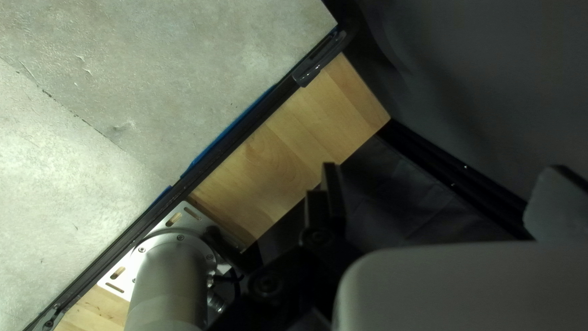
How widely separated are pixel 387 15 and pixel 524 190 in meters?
0.312

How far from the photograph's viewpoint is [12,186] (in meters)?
0.424

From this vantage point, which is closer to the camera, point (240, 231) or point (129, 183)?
point (129, 183)

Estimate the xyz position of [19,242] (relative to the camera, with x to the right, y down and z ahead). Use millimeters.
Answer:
(-366, 103, 454)

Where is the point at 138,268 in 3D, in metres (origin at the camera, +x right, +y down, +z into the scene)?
(-0.230, 0.152, 0.508)

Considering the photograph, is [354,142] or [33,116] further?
[354,142]

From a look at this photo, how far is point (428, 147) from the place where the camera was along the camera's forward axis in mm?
695

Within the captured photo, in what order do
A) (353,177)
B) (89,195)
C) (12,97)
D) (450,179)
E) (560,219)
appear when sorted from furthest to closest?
(353,177) → (450,179) → (89,195) → (12,97) → (560,219)

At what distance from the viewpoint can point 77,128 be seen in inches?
16.33

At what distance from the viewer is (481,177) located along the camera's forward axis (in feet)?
1.888

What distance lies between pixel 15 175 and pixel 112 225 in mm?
128

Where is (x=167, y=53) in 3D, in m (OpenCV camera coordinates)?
(-0.149, -0.132, 0.405)

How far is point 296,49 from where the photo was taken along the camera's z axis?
43.8cm

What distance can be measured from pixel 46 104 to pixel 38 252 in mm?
212

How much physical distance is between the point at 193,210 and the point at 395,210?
37.7 centimetres

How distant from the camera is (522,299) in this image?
69mm

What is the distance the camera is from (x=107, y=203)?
461mm

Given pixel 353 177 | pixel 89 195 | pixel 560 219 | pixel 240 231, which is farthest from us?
pixel 353 177

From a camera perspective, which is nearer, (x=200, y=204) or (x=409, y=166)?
(x=200, y=204)

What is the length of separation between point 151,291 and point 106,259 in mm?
124

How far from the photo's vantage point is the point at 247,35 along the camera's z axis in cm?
41.9

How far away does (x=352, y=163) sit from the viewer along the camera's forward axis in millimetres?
842

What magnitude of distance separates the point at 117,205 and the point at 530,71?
19.72 inches
